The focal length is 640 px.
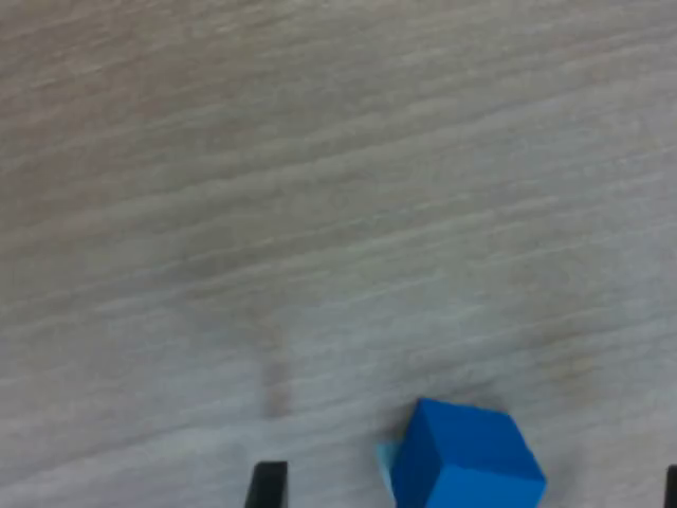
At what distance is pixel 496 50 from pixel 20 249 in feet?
0.354

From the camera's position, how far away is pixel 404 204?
0.143m

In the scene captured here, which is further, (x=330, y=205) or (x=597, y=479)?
(x=597, y=479)

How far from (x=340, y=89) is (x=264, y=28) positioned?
1.9 cm

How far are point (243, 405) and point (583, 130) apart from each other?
101mm

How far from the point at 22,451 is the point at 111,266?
0.056 m

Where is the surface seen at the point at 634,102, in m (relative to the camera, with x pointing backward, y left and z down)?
(-0.138, -0.063, -0.032)

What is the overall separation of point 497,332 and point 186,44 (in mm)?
96

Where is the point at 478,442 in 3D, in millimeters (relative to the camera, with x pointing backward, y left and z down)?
(-150, -33, 43)

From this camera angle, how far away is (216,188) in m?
0.138

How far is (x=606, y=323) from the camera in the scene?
6.24 inches

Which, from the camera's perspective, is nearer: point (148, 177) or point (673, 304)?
point (148, 177)

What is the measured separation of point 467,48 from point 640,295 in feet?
0.242

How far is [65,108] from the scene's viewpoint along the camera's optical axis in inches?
5.09

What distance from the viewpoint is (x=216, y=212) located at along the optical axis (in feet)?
0.459

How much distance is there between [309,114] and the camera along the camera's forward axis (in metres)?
0.133

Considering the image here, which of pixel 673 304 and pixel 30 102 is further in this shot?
pixel 673 304

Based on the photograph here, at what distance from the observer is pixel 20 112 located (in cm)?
12.9

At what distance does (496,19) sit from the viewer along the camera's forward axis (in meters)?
0.129

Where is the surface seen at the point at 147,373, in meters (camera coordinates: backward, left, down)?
(-0.154, 0.045, 0.028)

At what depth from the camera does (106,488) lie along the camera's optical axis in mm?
166
